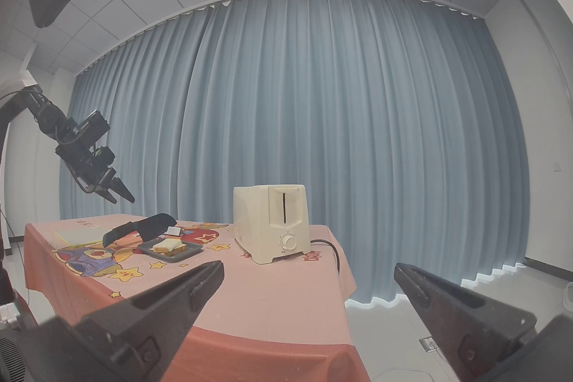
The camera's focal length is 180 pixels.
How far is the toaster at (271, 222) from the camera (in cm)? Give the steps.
Real size ≈ 15.1 cm
Endpoints: (268, 185), (274, 258)
Size in pixels = √((274 − 268)² + (258 − 185)²) = 73 px
Depth = focal length × real size ÷ size in pixels = 180 × 15.1 ÷ 73 = 37.2 cm
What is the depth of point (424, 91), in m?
1.251
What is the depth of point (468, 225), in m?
1.168
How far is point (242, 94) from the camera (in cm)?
130.8
